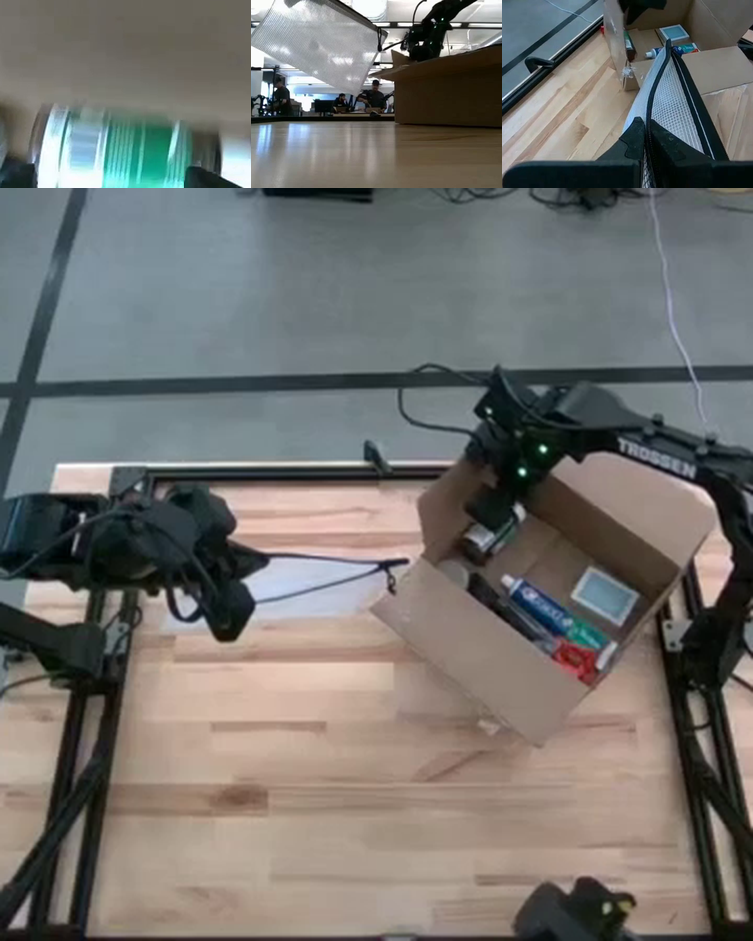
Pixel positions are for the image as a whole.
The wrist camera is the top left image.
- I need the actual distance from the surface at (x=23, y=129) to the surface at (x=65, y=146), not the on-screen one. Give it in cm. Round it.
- The 3D distance between the surface at (x=23, y=129) and the surface at (x=65, y=146) comes to 6 cm.
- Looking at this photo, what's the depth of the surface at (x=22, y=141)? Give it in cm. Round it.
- From the lens, the surface at (x=22, y=141) is about 22 cm away.
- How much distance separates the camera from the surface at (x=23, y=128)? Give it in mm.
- From where the picture was taken, the surface at (x=23, y=128) is about 219 mm away.
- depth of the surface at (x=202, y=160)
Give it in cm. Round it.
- The depth of the surface at (x=202, y=160) is 19 cm.
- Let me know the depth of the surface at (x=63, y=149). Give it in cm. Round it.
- The z-distance from the camera to the surface at (x=63, y=149) is 17 cm.
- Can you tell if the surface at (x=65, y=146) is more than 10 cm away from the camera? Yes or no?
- Yes.
